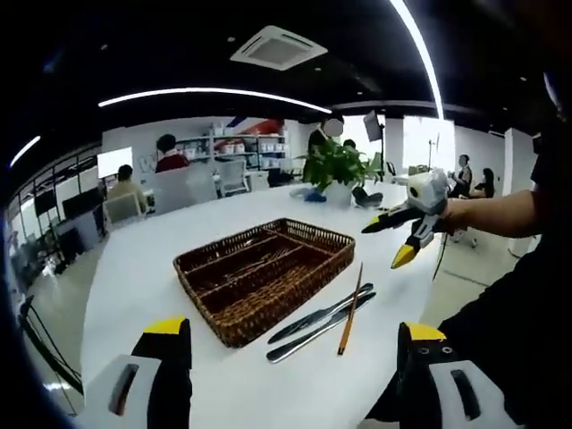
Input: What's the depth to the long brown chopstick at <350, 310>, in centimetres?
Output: 28.7
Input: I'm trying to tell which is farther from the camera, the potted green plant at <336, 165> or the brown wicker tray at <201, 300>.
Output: potted green plant
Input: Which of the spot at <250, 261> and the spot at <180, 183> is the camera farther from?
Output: spot at <180, 183>
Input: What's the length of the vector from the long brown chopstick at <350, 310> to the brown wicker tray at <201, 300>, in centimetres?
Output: 24.3
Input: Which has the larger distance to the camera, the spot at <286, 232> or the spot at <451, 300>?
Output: spot at <451, 300>
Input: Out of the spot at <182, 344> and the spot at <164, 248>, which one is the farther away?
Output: spot at <164, 248>
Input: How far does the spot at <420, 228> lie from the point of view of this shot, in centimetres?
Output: 29.0
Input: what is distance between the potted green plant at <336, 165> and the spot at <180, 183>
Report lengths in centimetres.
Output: 97.3
